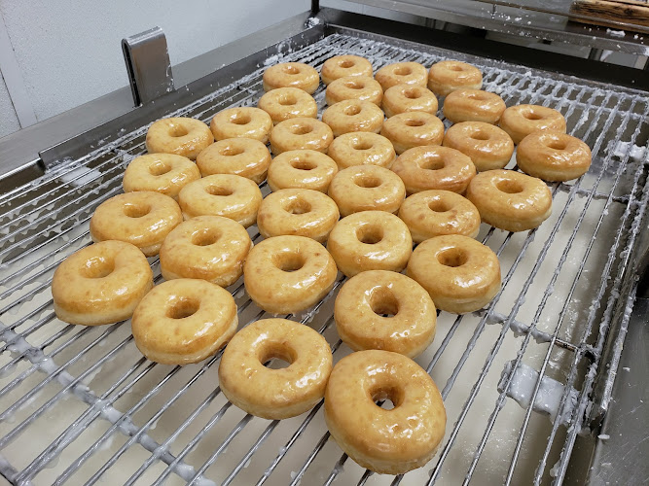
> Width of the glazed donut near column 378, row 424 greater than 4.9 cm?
yep
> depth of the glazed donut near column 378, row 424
~48.0 cm
